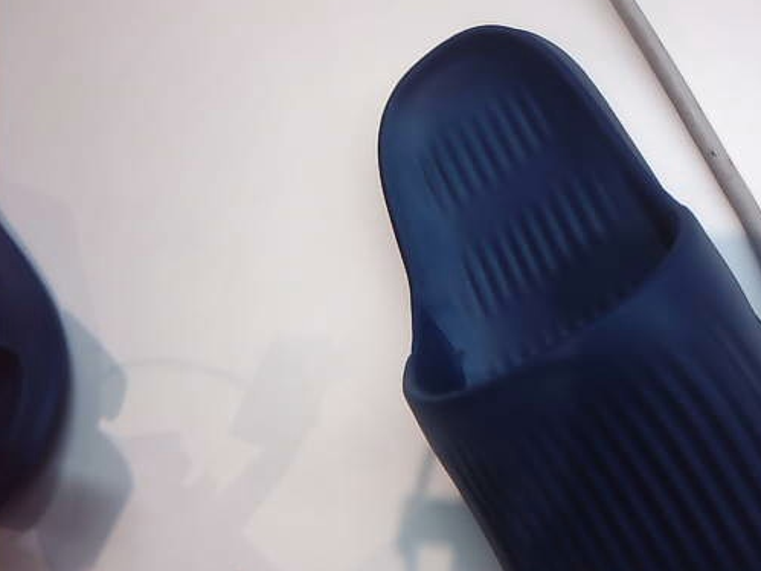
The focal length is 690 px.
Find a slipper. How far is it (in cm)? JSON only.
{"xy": [661, 481], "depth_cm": 17.0}
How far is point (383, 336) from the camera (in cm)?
29.3
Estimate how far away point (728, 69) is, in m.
0.254
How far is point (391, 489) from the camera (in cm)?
27.9
